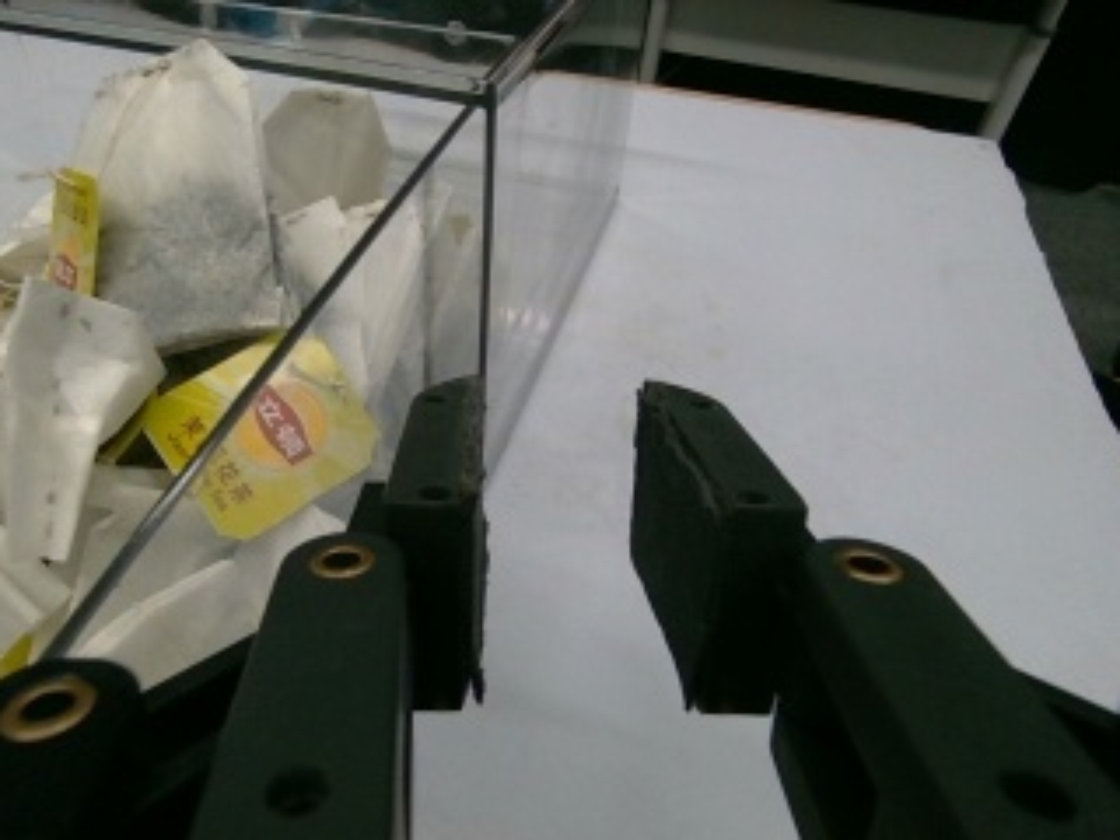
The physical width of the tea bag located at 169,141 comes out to 2.9 centimeters.
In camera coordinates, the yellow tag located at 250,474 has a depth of 9.3 centimeters.
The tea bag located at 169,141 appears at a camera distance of 13.7 centimeters.
